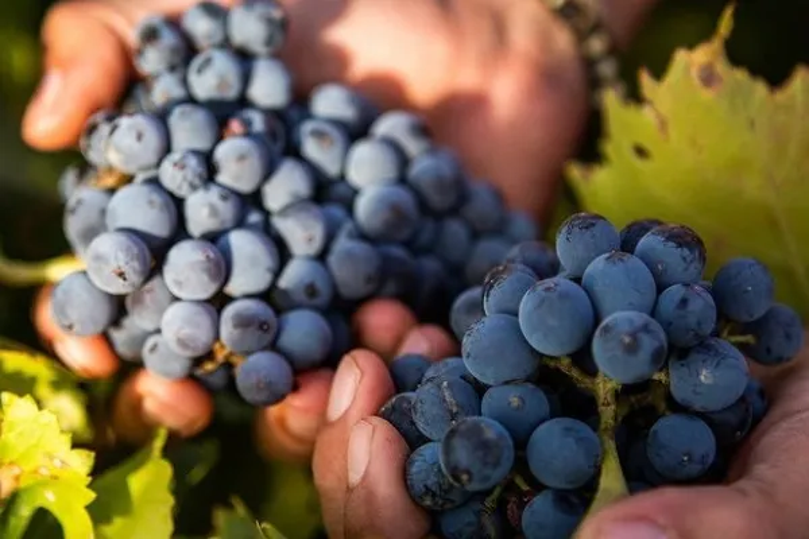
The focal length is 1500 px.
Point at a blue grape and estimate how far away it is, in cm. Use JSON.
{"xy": [708, 376], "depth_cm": 30.0}
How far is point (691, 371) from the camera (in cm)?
30.1
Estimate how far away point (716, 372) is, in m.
0.300
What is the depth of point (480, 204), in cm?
42.3
